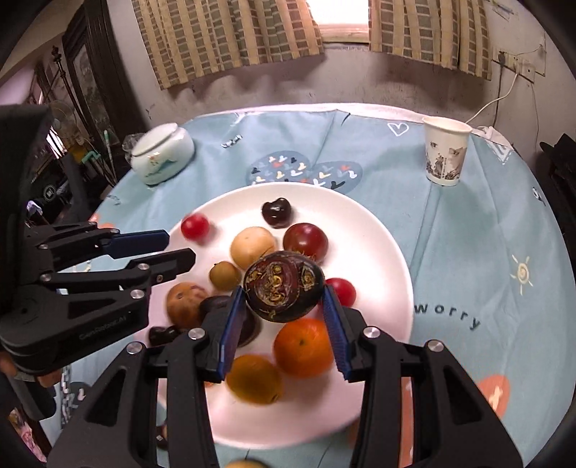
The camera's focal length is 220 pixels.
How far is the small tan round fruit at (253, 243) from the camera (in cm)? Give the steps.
True size ≈ 4.3 cm
Opposite edges: (232, 257), (270, 233)
Size in pixels = √((270 - 232)² + (257 - 233)²) = 45 px
Distance = focal length · true size / size in pixels = 220 · 4.3 / 45 = 21.0 cm
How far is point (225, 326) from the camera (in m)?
0.082
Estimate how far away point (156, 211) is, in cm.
30.9
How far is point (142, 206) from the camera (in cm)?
33.9
